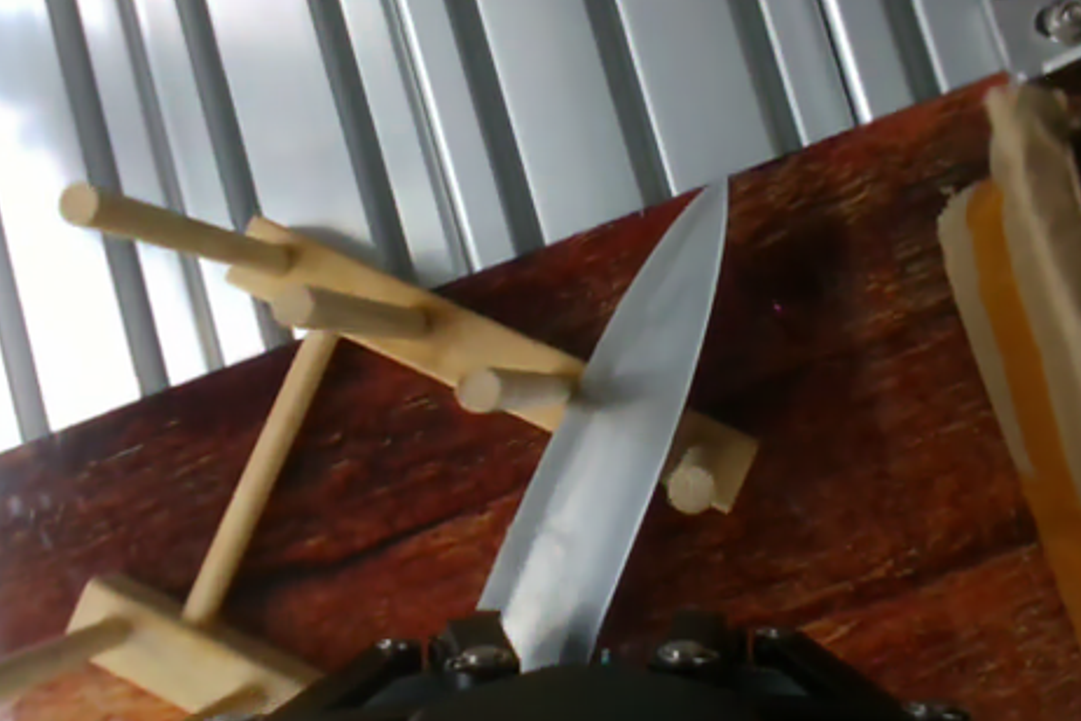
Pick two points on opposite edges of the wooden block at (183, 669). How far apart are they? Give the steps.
Actual size ≈ 2.4 cm
Edge pixels: (168, 701), (203, 628)
Size in pixels = sqrt((203 - 168)^2 + (701 - 628)^2) = 81 px
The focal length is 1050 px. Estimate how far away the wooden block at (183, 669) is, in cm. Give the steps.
Depth = focal length * actual size / size in pixels = 1050 * 2.4 / 81 = 31.1 cm
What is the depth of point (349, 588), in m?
0.307
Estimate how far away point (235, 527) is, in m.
0.302
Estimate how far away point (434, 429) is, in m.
0.308
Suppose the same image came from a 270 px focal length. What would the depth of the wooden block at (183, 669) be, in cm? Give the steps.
Depth = focal length * actual size / size in pixels = 270 * 2.4 / 81 = 8.0 cm
